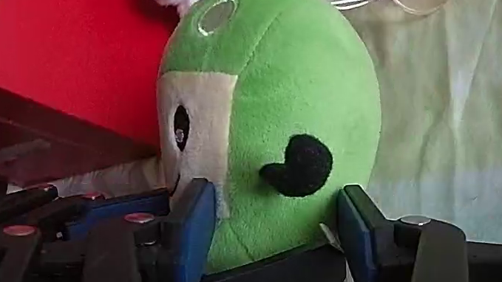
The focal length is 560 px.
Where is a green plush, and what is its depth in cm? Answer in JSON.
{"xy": [268, 83], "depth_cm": 13.5}
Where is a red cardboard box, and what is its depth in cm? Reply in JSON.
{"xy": [55, 96], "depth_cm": 28.2}
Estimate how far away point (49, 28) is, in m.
0.290
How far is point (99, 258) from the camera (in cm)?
8.0
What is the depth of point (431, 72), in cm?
20.6
